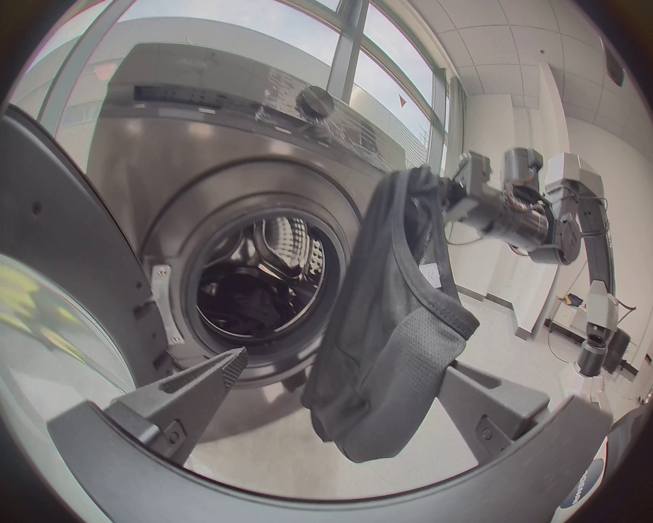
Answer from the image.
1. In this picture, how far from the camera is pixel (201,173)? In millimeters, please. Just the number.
181
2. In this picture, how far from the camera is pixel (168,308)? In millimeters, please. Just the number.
198
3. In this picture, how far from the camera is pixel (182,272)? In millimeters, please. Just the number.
204
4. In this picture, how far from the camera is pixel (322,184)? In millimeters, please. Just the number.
295
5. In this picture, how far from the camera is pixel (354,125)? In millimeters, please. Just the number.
284
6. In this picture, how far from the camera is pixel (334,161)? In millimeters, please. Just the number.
289
